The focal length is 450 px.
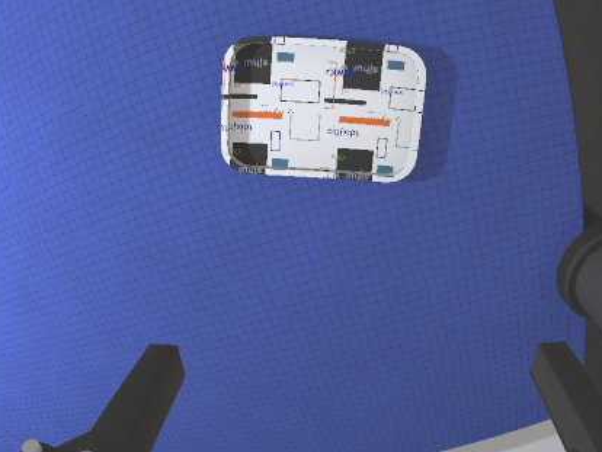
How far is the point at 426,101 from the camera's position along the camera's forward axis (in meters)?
0.319

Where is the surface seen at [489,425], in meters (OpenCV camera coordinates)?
(0.202, 0.219, 0.432)

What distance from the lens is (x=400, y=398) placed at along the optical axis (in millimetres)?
422

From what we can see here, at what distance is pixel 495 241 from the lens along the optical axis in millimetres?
356

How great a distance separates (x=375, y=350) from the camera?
0.402m

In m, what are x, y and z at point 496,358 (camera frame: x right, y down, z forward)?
(0.188, 0.129, 0.399)

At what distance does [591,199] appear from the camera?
3.386 ft

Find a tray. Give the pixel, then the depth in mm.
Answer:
[322, 108], 325 mm

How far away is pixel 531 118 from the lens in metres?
0.316

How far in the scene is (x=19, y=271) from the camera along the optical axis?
1.308ft

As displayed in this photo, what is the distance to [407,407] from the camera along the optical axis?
426 mm
